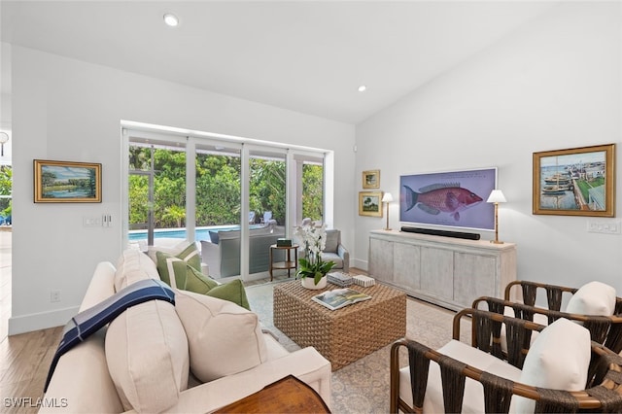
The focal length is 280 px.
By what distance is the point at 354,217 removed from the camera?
5.39 meters

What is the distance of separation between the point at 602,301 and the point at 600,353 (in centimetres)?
63

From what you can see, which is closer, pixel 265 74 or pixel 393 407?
pixel 393 407

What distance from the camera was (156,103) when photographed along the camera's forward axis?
337cm

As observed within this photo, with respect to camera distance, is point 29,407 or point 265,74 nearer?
point 29,407

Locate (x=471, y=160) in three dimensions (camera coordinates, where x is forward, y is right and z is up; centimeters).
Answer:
(366, 213, 61)

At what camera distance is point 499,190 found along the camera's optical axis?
3.19 metres

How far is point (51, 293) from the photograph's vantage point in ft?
9.44

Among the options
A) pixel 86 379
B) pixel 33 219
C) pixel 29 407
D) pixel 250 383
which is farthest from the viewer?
pixel 33 219

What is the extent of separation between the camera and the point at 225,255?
4211mm

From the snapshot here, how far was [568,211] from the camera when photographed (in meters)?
2.86

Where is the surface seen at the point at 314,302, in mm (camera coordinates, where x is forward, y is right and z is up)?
(2346, 29, -813)

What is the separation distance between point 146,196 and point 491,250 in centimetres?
415

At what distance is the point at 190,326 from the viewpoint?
1114 millimetres

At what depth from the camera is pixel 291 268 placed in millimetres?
4516

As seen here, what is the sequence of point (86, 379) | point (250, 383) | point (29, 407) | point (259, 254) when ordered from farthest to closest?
point (259, 254) → point (29, 407) → point (250, 383) → point (86, 379)

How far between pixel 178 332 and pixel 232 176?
3433 mm

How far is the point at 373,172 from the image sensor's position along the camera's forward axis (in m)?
4.94

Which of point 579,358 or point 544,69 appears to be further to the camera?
point 544,69

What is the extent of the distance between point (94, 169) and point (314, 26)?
2834 mm

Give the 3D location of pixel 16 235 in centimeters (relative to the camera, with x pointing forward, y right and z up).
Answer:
(270, -289, -28)

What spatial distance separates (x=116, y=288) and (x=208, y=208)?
2.44 metres

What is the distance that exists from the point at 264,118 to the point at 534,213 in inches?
146
